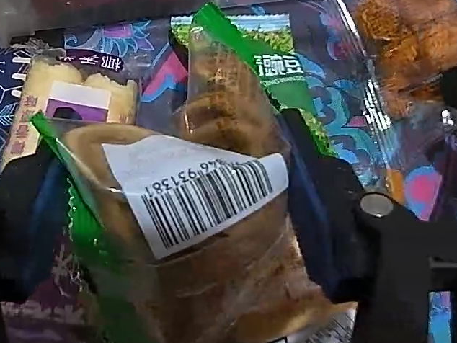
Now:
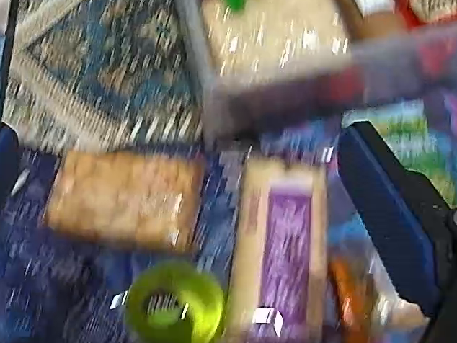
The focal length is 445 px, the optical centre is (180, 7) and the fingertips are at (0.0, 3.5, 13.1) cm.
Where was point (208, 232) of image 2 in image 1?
out of view
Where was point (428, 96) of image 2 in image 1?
[295, 10]
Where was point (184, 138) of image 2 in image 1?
out of view
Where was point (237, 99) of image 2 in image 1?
out of view
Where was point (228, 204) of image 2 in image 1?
[12, 118]
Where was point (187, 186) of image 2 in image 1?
out of view
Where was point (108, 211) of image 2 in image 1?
out of view
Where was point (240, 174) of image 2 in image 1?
[25, 77]
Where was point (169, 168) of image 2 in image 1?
out of view
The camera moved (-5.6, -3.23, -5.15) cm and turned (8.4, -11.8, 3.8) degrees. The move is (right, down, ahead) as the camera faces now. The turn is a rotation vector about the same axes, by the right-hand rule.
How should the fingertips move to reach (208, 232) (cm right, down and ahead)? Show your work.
Match in image 1: out of view, so can't triangulate
Depth ≈ 21.0 cm
Right of the camera ≈ 1.5 cm
Down from the camera ≈ 11.8 cm
From the fingertips = (right, down, depth) - fingertips = (1.5, 11.8, 21.0) - (0.0, 3.5, 13.1) = (1.5, 8.3, 7.9) cm
Between the fingers? no
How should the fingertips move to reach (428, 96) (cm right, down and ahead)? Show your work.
Match in image 1: (295, 10)
Lens distortion: too large to triangulate
Depth ≈ 25.2 cm
Right of the camera ≈ 16.1 cm
Down from the camera ≈ 5.8 cm
From the fingertips = (right, down, depth) - fingertips = (16.1, 5.8, 25.2) - (0.0, 3.5, 13.1) = (16.1, 2.3, 12.1) cm
Between the fingers? no
